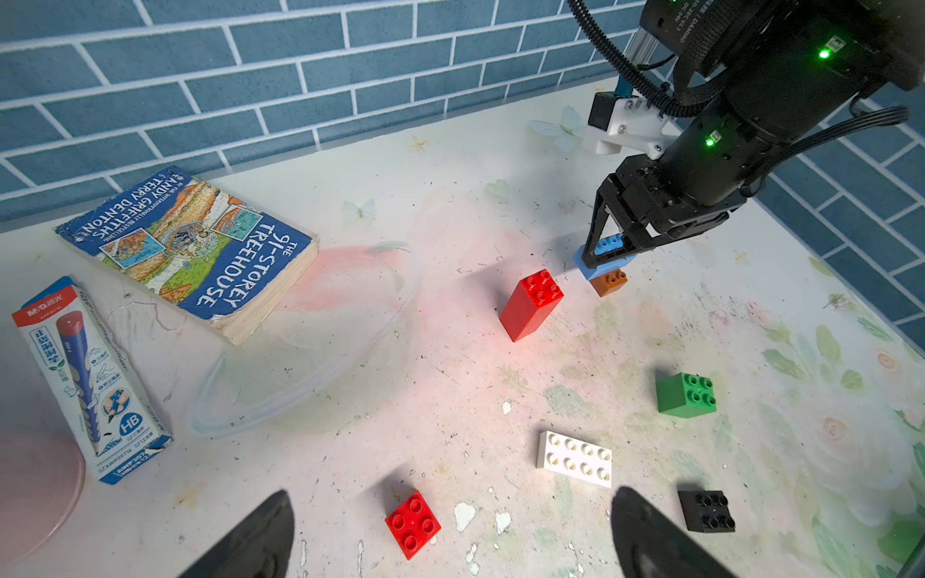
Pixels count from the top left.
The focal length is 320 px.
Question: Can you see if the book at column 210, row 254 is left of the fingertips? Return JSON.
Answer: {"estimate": true}

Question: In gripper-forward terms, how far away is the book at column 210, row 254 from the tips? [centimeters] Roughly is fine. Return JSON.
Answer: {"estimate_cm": 26}

